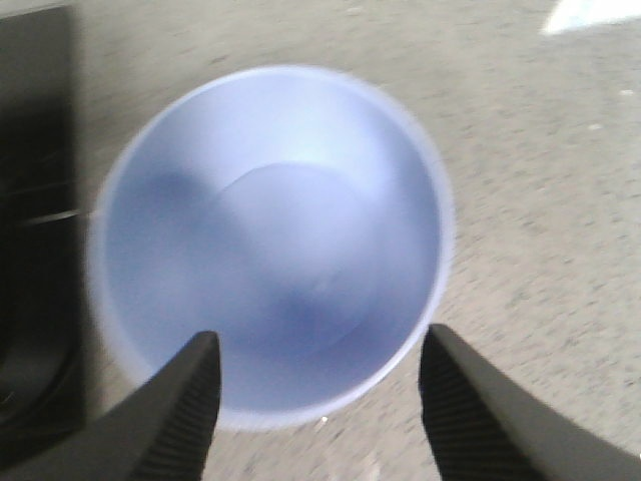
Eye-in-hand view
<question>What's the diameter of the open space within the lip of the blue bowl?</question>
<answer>Approximately 14.4 cm</answer>
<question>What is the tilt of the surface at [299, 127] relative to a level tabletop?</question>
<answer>Approximately 72°</answer>
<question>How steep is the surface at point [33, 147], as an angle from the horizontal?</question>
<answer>Approximately 1°</answer>
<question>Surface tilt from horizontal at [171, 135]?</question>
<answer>Approximately 75°</answer>
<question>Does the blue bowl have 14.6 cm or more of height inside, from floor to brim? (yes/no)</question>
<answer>No</answer>
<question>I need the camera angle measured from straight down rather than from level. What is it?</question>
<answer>Approximately 16°</answer>
